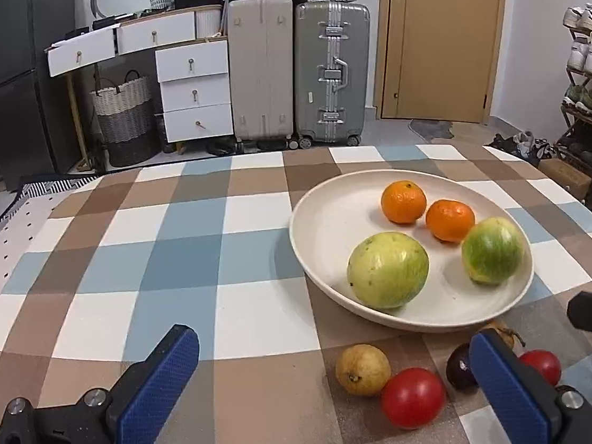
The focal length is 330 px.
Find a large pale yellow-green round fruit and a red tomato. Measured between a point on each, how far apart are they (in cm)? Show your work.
Large pale yellow-green round fruit: pixel (388, 269), depth ≈ 18.4 cm
Red tomato: pixel (413, 397), depth ≈ 13.6 cm
Gap in the image plane ≈ 5.6 cm
Depth gap = 18.4 - 13.6 = 4.8 cm
Straight-line distance = √(gap in the image plane² + depth gap²) = √(5.6² + 4.8²) = 7.4 cm
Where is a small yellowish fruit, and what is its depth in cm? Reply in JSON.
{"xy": [362, 370], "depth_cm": 15.1}
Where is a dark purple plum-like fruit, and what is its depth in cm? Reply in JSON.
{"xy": [459, 372], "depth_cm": 15.6}
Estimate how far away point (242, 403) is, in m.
0.15
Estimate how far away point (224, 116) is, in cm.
143.4
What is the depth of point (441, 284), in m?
0.23
